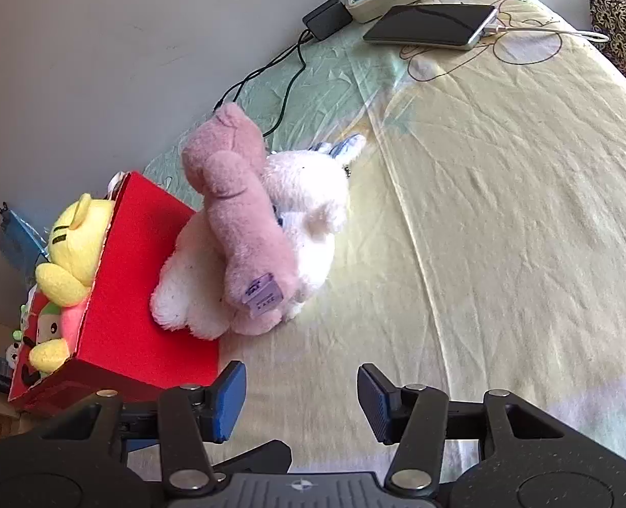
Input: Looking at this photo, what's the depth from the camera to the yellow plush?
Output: It's 25.8 cm away.
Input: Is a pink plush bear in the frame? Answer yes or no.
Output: Yes
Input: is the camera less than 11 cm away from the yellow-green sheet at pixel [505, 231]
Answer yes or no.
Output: No
